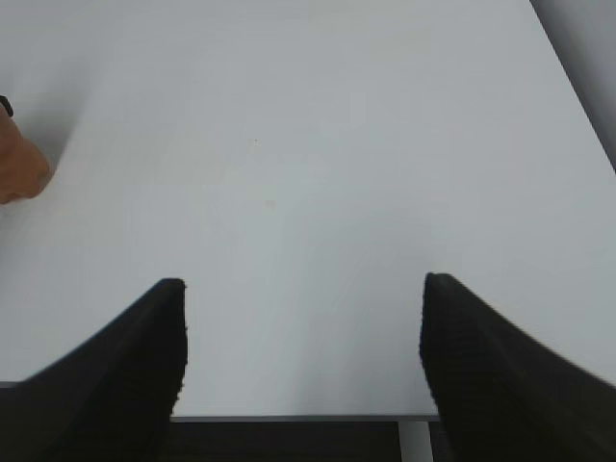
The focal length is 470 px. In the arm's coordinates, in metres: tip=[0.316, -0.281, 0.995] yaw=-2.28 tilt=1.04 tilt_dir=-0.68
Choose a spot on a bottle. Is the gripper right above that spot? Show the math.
Bottle: pixel (18, 172)
Where the gripper would land: (320, 458)
Offset right in the image ≈ -0.244 m
Offset up in the image ≈ 0.214 m
Image right, in the arm's axes = (cos(yaw), sin(yaw)) = (cos(-2.28), sin(-2.28)) = (-0.651, -0.759)
Image up, in the arm's axes = (-sin(yaw), cos(yaw)) = (0.759, -0.651)
Move = offset right × image right + offset up × image up = -0.244 × (-0.651, -0.759) + 0.214 × (0.759, -0.651) = (0.321, 0.046) m
New position = tip + move = (0.316, -0.281) + (0.321, 0.046) = (0.637, -0.235) m
Length of the move = √(0.321² + 0.046²) = 0.324 m
Lined up (within 0.02 m)? 0.324 ≥ 0.02, so no
